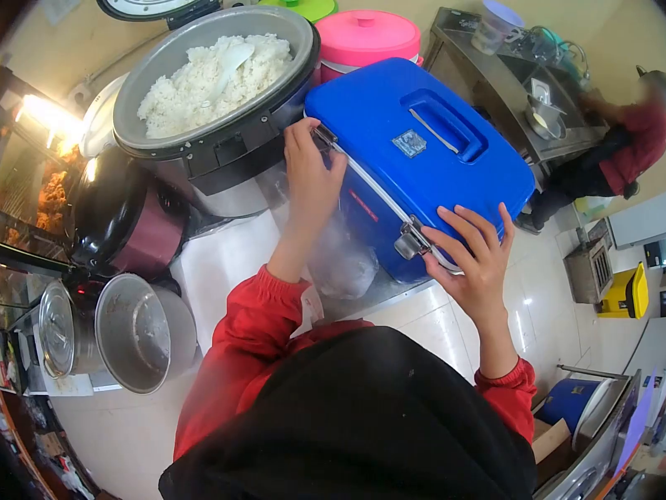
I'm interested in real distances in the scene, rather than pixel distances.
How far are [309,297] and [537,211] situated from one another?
1.712 metres

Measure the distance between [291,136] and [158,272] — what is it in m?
0.425

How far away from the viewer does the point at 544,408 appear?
3.045ft

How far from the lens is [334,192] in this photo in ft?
0.947

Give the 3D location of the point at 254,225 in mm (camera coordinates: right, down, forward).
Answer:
(-173, -55, 551)

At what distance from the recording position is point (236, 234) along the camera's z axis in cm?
54.3

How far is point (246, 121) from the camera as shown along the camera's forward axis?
0.889 ft

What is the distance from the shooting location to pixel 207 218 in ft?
1.910

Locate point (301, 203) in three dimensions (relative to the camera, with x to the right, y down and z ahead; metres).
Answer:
(-0.036, -0.052, 0.286)

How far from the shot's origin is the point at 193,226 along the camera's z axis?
554mm

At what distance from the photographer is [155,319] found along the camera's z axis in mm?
472

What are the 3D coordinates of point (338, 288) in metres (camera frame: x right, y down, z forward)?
(0.011, 0.073, 0.482)

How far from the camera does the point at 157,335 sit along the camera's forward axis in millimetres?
462

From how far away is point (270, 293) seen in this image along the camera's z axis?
0.300 meters
